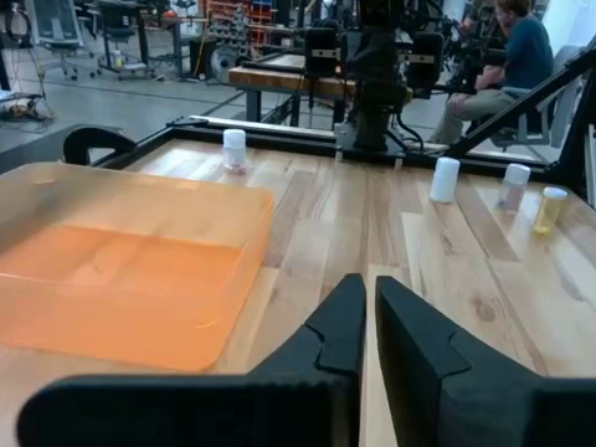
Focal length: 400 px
**the camera and the spot at pixel x=158, y=150 less than 10in apart?**
no

**What is the true 3D distance from the spot at pixel x=327, y=170 to the spot at pixel x=400, y=339?**
~24.0in

**I want to know how far the spot at pixel x=234, y=203 is from the spot at pixel x=356, y=219.**
~6.8in

**What is the range offset of the spot at pixel x=327, y=170 behind the spot at pixel x=234, y=203?**
~9.8in

**How much is the distance from the spot at pixel x=29, y=150 to the spot at pixel x=149, y=98?**
~54.6in

**From where the camera sits, does the spot at pixel x=29, y=150 lie nearer than the spot at pixel x=356, y=219?**
no

